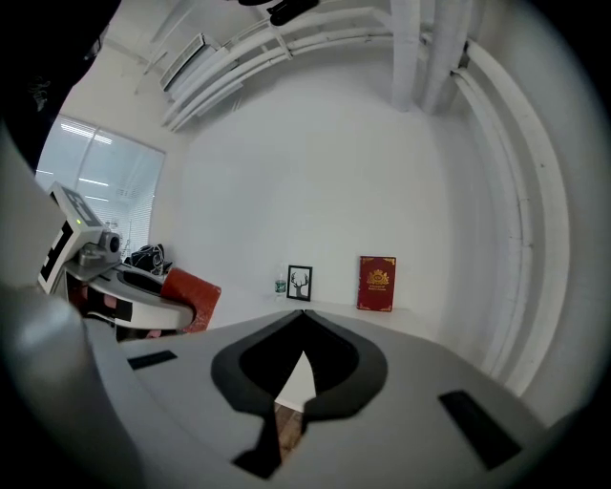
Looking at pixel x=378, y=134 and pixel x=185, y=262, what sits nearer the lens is pixel x=378, y=134.
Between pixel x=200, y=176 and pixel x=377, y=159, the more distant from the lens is pixel x=200, y=176.
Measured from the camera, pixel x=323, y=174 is 81.4 centimeters away.
